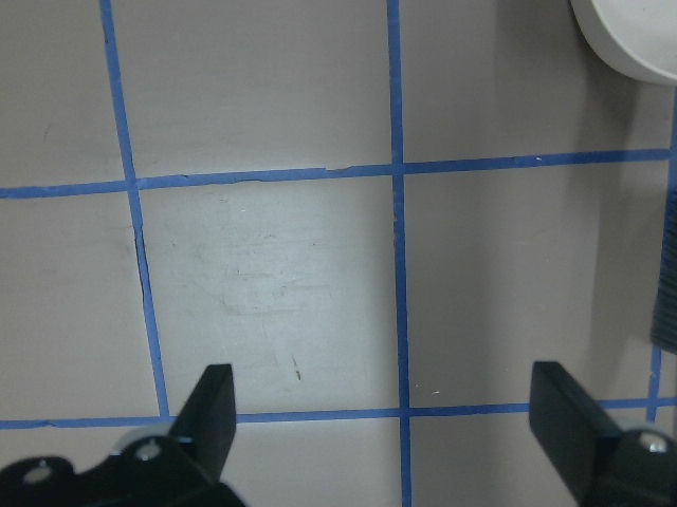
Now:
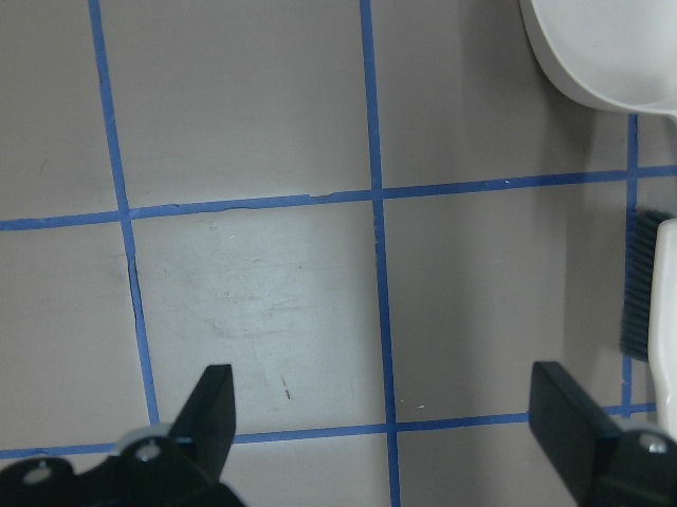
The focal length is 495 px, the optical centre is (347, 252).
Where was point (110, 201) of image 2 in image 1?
[116, 170]
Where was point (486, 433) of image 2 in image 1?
[502, 422]
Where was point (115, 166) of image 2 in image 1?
[122, 133]
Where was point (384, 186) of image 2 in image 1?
[405, 160]
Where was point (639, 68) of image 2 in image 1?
out of view
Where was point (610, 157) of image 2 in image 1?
[653, 135]
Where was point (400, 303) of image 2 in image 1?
[418, 285]
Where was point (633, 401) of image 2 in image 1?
[660, 395]
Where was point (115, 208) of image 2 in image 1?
[122, 178]
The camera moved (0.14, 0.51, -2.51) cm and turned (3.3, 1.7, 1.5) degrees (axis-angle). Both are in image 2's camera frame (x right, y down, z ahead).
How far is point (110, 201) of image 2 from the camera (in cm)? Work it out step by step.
Same point in image 1: (116, 170)
Lens distortion: small
With the camera's turn undone = (116, 170) rotated by (-3.3, -1.7, -1.5) degrees = (98, 204)
Shift in x = 98 - 110 = -12 px
Pixels from centre = 98 - 347 = -249 px
Depth = (focal length * move right - pixels from centre * move ahead) / shift = (495 * 0.14 - (-249) * (-2.51)) / (-12) = (69.3 - 624.99) / (-12) = -555.69 / (-12) = 46.3 cm
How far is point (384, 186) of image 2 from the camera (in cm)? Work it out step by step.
Same point in image 1: (405, 160)
Lens distortion: small
With the camera's turn undone = (405, 160) rotated by (-3.3, -1.7, -1.5) degrees = (388, 188)
Shift in x = 388 - 384 = 4 px, too small to triangulate
Depth by eye: about 46.4 cm
